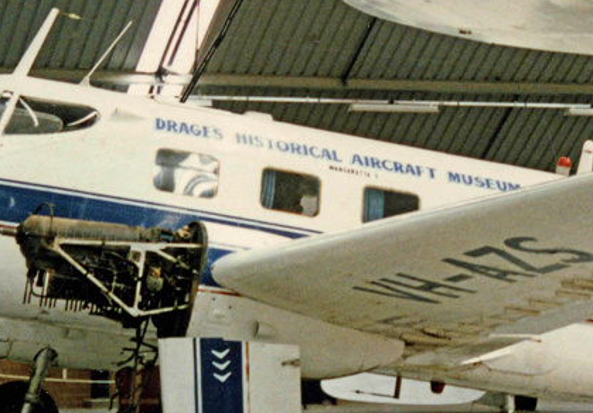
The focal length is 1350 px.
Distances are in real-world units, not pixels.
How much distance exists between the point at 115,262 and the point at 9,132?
177cm

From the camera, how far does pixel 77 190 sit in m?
11.0

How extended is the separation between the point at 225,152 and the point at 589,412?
559 inches

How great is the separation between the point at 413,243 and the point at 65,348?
4.18m

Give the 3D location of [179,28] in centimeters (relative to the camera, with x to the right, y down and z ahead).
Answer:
(-208, -316, 2420)

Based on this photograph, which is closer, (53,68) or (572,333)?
(572,333)

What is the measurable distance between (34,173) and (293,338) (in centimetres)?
249

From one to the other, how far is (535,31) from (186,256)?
5607 millimetres

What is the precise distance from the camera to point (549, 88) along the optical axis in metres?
26.5

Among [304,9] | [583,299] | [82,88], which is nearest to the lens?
[583,299]

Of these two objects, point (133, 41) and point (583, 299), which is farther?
point (133, 41)

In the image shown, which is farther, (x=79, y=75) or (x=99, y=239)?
(x=79, y=75)

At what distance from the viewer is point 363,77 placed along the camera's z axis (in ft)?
84.0

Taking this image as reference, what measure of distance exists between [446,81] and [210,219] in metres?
15.6

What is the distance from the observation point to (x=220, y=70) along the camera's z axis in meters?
24.6

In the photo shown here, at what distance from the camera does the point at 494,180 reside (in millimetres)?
12471

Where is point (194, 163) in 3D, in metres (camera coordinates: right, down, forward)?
(-0.84, -0.36, 11.28)

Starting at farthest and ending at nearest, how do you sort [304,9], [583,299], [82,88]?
[304,9], [82,88], [583,299]

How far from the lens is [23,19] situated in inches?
918

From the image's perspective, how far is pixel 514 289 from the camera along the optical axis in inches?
377

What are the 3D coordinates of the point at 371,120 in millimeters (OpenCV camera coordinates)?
(1524, -1735, 27357)

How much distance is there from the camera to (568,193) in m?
7.64

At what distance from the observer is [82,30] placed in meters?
23.7
